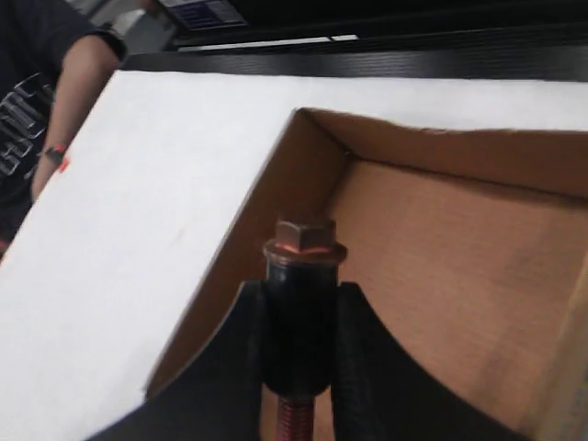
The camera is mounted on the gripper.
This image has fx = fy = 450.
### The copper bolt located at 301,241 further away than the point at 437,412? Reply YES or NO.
YES

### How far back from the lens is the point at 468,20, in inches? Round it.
About 11 inches

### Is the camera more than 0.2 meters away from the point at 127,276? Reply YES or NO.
YES

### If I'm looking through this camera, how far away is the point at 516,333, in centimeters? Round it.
About 17 centimeters

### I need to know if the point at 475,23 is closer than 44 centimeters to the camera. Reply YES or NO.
YES

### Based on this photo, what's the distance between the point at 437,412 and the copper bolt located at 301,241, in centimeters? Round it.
About 5 centimeters

